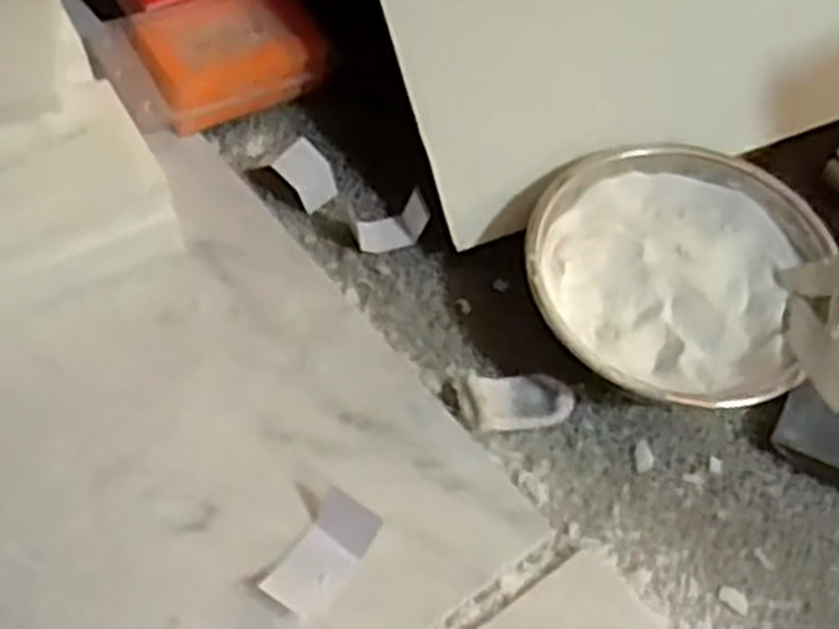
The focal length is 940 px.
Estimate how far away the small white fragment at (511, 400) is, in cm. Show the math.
Opposite edges: (455, 398), (574, 406)
Actual size: about 5.8 cm
Size in pixels = sqrt((574 - 455)^2 + (406 - 398)^2) = 119 px
Depth = focal length * actual size / size in pixels = 940 * 5.8 / 119 = 45.8 cm
